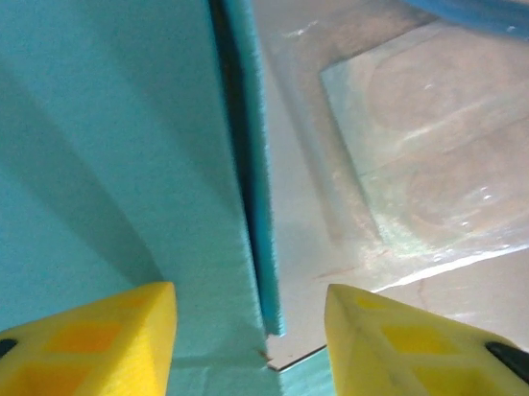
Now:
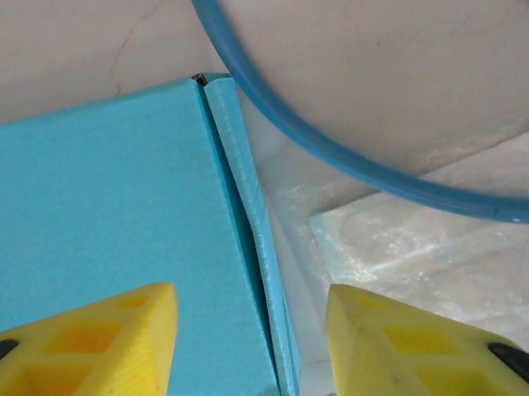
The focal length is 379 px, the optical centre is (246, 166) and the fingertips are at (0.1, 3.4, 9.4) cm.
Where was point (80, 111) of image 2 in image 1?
out of view
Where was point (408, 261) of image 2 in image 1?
[454, 121]
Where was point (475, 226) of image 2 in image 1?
out of view
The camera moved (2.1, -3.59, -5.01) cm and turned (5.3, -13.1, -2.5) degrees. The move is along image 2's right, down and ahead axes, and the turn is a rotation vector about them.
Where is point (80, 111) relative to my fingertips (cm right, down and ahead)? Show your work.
In image 1: out of view, so can't triangulate
Depth by eye: about 13.7 cm
Right of the camera = (x - centre x) * depth / focal length = (80 - 246) * 13.7 / 379 = -6.0 cm
Down from the camera = (y - centre y) * depth / focal length = (111 - 166) * 13.7 / 379 = -2.0 cm
Offset = (right, down, depth) - fingertips = (-6.0, -2.0, 13.7) - (0.1, 3.4, 9.4) = (-6.1, -5.4, 4.3) cm
Would closing now pinch that exact spot? no
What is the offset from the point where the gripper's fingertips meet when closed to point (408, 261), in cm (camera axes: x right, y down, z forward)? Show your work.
In image 1: (454, 121)
Lens distortion: small
Without the rotation = (454, 121) rotated by (-5.3, 13.1, 2.5) degrees = (585, 164)
Shift in x = 585 - 408 = 177 px
Pixels from centre = 585 - 246 = 339 px
Depth = (focal length * move right - pixels from centre * move ahead) / shift = (379 * 2.1 - 339 * (-5.01)) / 177 = (795.9 - (-1698.39)) / 177 = 2494.29 / 177 = 14.1 cm
Right of the camera = (x - centre x) * depth / focal length = (408 - 246) * 14.1 / 379 = 6.0 cm
Down from the camera = (y - centre y) * depth / focal length = (261 - 166) * 14.1 / 379 = 3.5 cm
Offset = (right, down, depth) - fingertips = (6.0, 3.5, 14.1) - (0.1, 3.4, 9.4) = (5.9, 0.1, 4.7) cm
Would closing now pinch that exact spot? no
